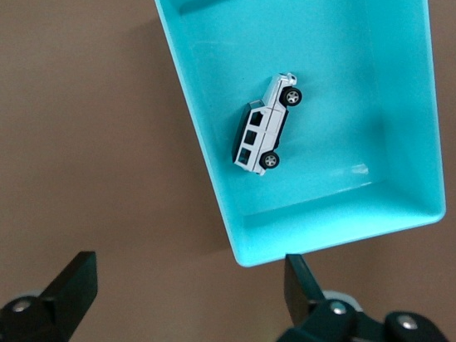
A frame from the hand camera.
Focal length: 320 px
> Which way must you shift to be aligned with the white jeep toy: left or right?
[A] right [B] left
[A]
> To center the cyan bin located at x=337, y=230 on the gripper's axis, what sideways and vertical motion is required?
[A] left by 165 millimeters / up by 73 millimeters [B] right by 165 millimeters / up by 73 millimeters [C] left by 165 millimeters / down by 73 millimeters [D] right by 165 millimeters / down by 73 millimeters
[D]
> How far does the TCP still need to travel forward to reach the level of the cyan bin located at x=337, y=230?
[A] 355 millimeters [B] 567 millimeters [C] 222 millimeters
[C]
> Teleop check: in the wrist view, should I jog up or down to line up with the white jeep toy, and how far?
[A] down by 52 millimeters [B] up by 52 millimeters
[B]
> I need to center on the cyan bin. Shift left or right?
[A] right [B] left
[A]
